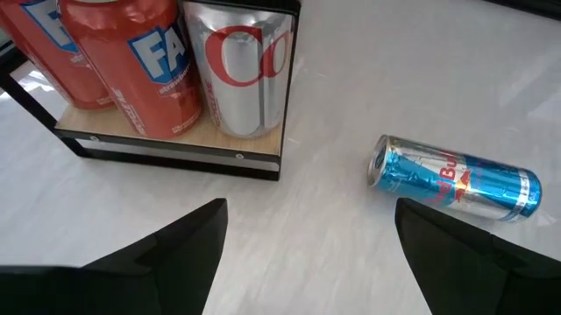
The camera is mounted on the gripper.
Measure how far the light wood board located at (x=106, y=122) and the red can located at (x=125, y=31) are from each other.
roughly 122 millimetres
I want to know how far the red can located at (x=125, y=31) is from the camera.
roughly 151 millimetres
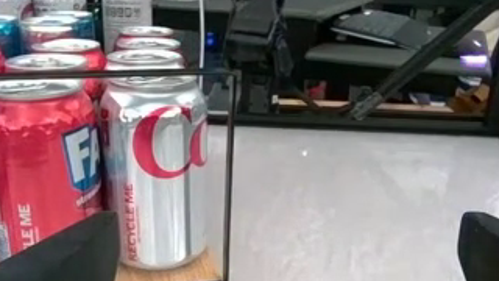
Measure how far the red canned beverage located at (x=36, y=116) and the silver can located at (x=153, y=108) are from each other.
roughly 61 millimetres
I want to know how far the red canned beverage located at (x=36, y=116) is from the camera.
roughly 259 millimetres
